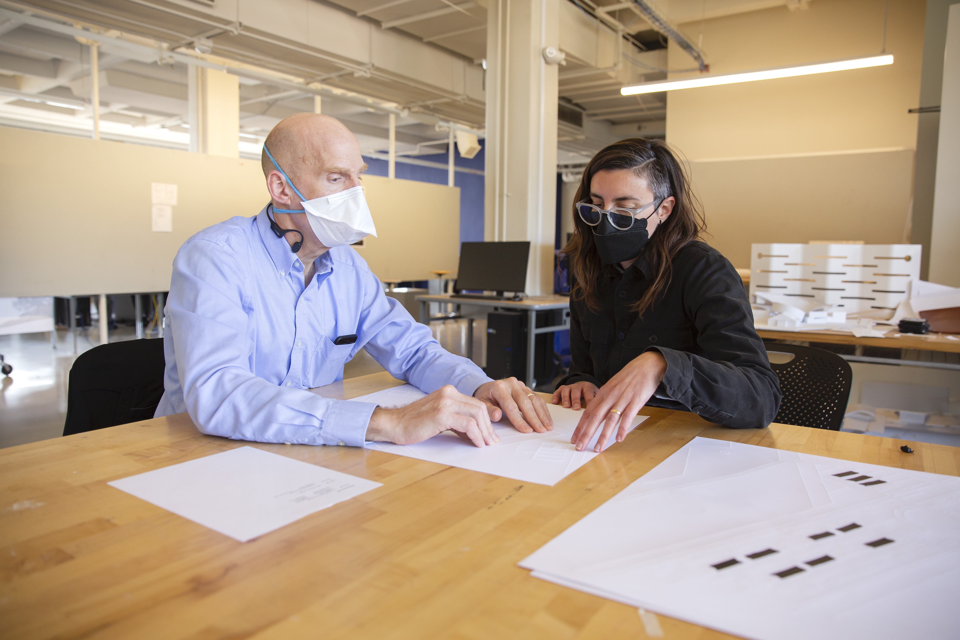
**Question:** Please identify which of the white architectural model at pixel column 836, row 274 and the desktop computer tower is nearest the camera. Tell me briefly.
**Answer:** Looks like the white architectural model.

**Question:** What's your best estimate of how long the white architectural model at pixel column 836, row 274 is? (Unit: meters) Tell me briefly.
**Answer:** Estimated 0.69 m.

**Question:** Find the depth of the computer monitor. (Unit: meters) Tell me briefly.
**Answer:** Maybe 4.22 m.

